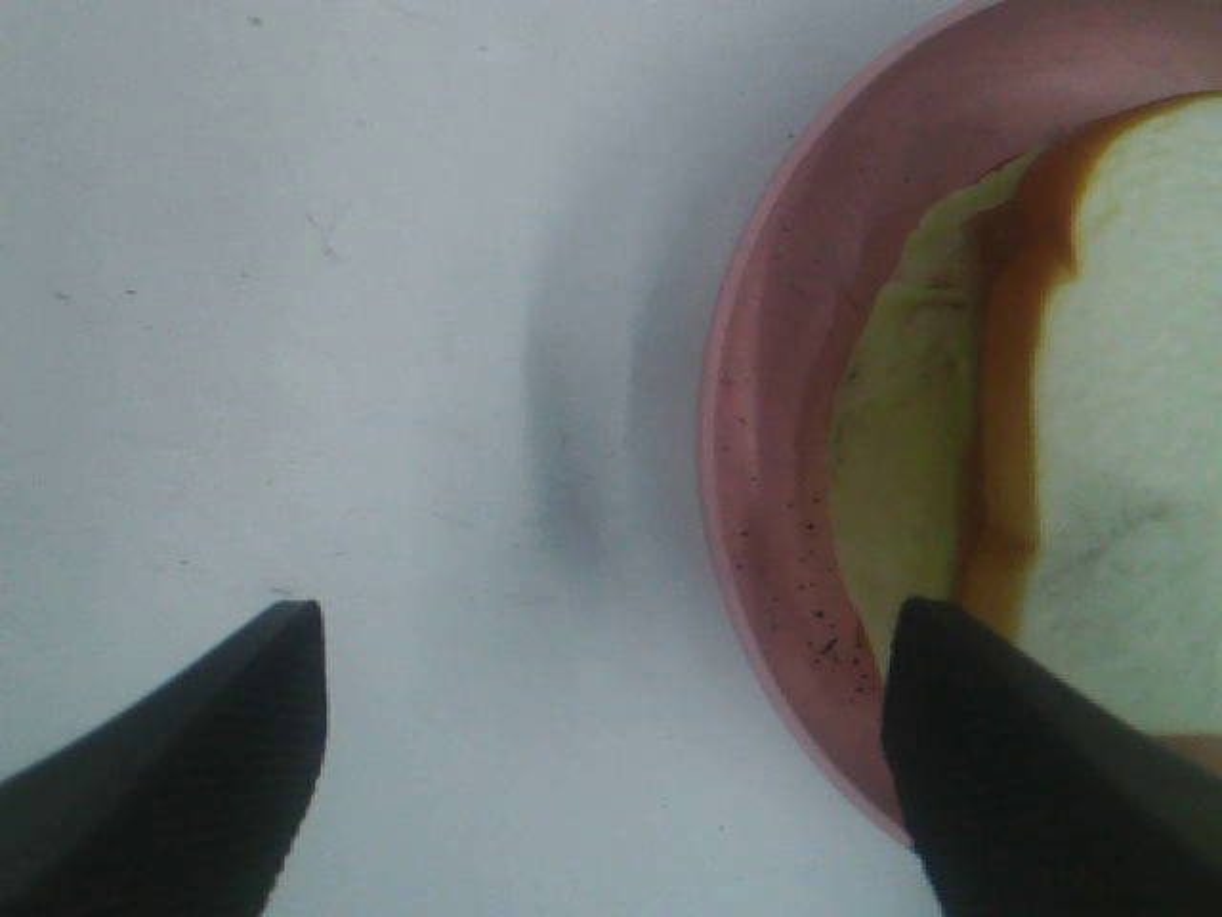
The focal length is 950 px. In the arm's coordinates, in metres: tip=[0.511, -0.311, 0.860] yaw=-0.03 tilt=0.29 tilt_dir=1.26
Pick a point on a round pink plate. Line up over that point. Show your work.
Round pink plate: pixel (764, 440)
Going straight down, the gripper lands at: (561, 506)
Error right in the picture ~ 0.047 m
Error up in the picture ~ 0.017 m
Picture right, in the arm's axes = (cos(yaw), sin(yaw)) = (cos(-0.03), sin(-0.03)) = (1.000, -0.030)
Picture up, in the arm's axes = (-sin(yaw), cos(yaw)) = (0.030, 1.000)
Move = error right * picture right + error up * picture up = 0.047 * (1.000, -0.030) + 0.017 * (0.030, 1.000) = (0.048, 0.016) m
New position = tip + move = (0.511, -0.311) + (0.048, 0.016) = (0.559, -0.295) m
Distance to move = sqrt(0.048**2 + 0.016**2) = 0.051 m
Lined up before the move (within 0.02 m)? 0.051 >= 0.02, so no
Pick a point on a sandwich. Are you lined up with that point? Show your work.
Sandwich: pixel (1089, 402)
Going straight down, the gripper lands at: (561, 506)
Error right in the picture ~ 0.101 m
Error up in the picture ~ 0.029 m
Picture right, in the arm's axes = (cos(yaw), sin(yaw)) = (cos(-0.03), sin(-0.03)) = (1.000, -0.030)
Picture up, in the arm's axes = (-sin(yaw), cos(yaw)) = (0.030, 1.000)
Move = error right * picture right + error up * picture up = 0.101 * (1.000, -0.030) + 0.029 * (0.030, 1.000) = (0.102, 0.026) m
New position = tip + move = (0.511, -0.311) + (0.102, 0.026) = (0.613, -0.285) m
Distance to move = sqrt(0.102**2 + 0.026**2) = 0.105 m
Lined up (within 0.02 m)? 0.105 >= 0.02, so no
